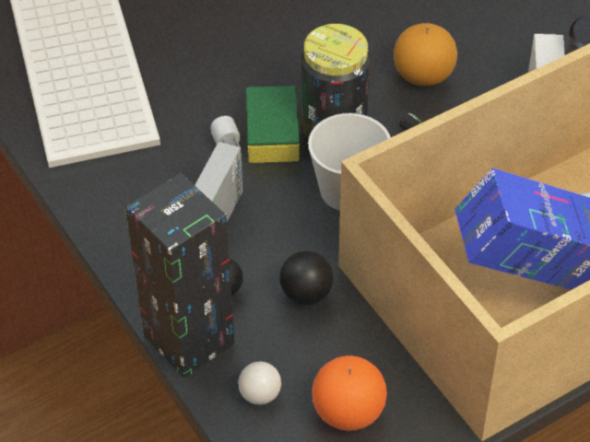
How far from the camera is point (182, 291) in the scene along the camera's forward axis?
1.434 meters

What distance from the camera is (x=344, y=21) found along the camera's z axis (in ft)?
6.156

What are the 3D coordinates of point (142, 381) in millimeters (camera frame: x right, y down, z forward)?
(-267, 282, 2637)

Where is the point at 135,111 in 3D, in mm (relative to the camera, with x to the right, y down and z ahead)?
(-187, -128, 1759)

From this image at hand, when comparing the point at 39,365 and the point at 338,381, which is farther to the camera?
the point at 39,365

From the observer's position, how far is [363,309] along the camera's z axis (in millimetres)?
1592

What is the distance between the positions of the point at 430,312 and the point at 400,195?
166 millimetres

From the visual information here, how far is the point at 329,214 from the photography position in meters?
1.677

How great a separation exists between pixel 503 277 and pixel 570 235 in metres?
0.158

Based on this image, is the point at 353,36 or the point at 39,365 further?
the point at 39,365

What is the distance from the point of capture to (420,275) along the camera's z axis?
144.7cm

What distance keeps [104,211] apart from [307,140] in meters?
0.246

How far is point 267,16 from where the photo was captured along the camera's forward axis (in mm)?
1884

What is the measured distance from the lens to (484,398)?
1.438 metres

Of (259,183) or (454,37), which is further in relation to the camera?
(454,37)

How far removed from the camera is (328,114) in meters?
1.675

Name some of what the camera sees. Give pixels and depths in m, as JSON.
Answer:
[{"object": "jar", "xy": [333, 75], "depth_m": 1.631}, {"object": "ball", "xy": [259, 383], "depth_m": 1.487}]

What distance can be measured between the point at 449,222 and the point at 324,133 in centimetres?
17.0
